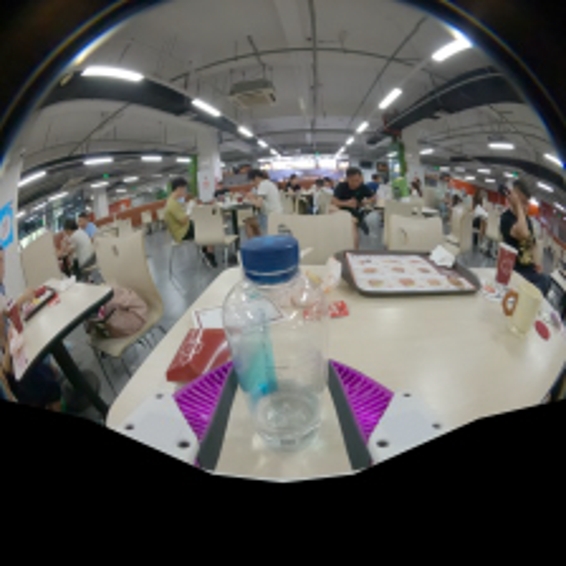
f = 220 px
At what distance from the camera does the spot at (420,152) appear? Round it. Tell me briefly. 5.2 metres or so.
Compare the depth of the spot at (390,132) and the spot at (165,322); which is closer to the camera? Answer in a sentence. The spot at (165,322) is closer.
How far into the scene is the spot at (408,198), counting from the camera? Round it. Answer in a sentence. That's 2.2 metres.
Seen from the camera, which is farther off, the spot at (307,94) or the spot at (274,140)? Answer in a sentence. The spot at (274,140) is the more distant one.
